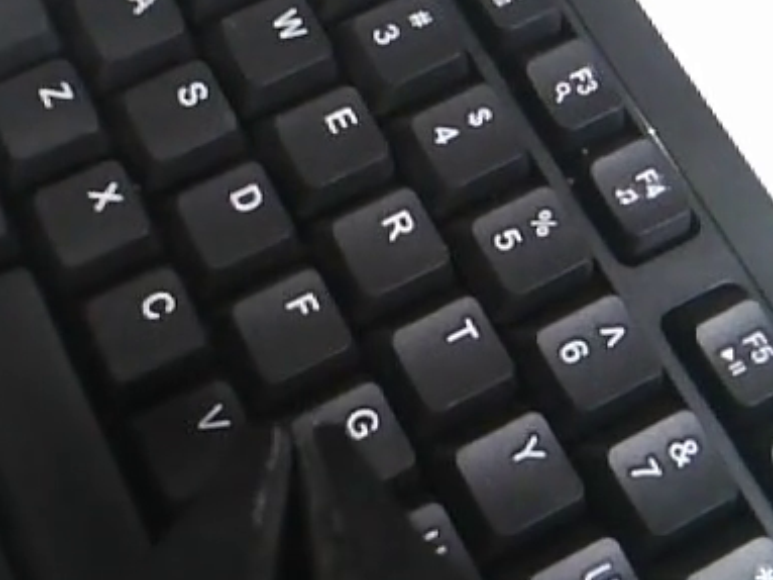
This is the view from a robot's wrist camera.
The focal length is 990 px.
Input: Robot, how far forward along the approach axis is the keyboard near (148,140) from your fingertips?
Options: 49 mm | 105 mm | 229 mm
Output: 49 mm
Input: Align with the keyboard: left or right?
Options: right | left
Output: left
Input: camera image wise should i go up or down to be aiming at the keyboard
Options: up | down
Output: up
